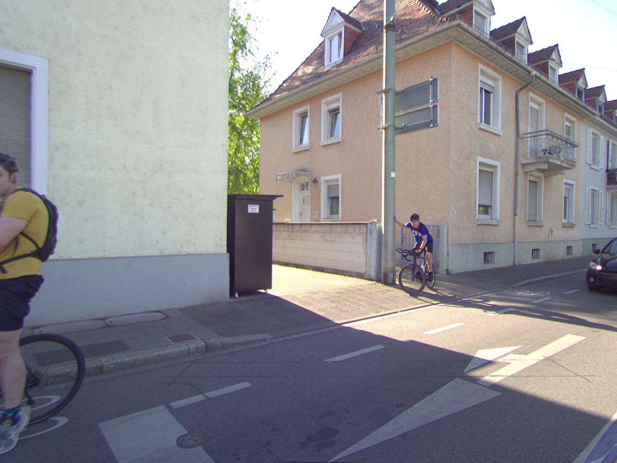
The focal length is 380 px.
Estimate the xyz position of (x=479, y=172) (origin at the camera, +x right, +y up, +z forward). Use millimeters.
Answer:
(5890, 1965, 12969)

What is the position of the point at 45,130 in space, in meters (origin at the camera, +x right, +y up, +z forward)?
(-3.71, 1.36, 5.54)

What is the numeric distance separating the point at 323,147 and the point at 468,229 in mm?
7204

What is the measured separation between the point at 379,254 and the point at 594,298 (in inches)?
193

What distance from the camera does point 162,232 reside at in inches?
258

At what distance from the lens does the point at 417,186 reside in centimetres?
1291

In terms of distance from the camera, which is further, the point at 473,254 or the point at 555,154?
the point at 555,154

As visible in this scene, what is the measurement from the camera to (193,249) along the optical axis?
6.90m

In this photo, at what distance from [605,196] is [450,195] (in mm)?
16451

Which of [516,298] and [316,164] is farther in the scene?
[316,164]

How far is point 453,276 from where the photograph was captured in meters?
11.2

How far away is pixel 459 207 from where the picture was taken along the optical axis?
1229 centimetres

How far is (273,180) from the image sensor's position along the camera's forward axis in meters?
20.0

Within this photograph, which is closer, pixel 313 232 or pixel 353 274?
pixel 353 274

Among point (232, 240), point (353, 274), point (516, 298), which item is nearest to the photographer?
point (232, 240)

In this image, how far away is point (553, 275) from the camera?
1200cm

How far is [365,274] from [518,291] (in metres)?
3.81

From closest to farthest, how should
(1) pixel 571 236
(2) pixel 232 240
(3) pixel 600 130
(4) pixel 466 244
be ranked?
(2) pixel 232 240, (4) pixel 466 244, (1) pixel 571 236, (3) pixel 600 130

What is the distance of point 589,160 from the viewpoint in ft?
66.4

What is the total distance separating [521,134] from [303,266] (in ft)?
33.3

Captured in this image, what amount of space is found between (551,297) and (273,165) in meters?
14.4

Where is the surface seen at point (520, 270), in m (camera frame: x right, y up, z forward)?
(7.07, -1.25, 12.52)

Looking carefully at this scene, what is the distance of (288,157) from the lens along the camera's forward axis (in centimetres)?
1896
